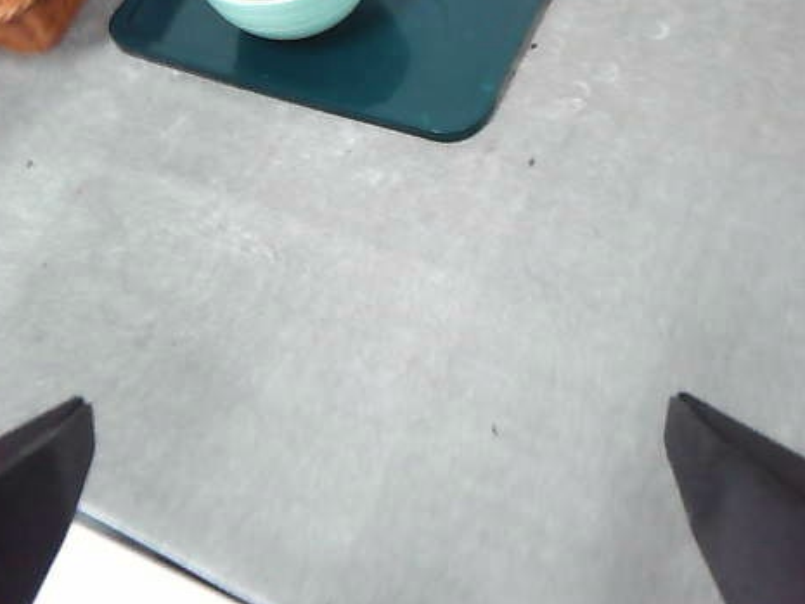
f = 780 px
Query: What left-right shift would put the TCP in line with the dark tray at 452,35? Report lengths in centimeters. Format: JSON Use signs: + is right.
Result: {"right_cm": 4.5}
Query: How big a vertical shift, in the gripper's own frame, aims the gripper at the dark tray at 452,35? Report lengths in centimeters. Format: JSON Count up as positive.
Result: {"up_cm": 1.2}
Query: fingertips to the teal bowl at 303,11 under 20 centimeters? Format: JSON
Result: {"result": false}
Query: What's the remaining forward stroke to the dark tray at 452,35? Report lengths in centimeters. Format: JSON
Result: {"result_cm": 38.3}
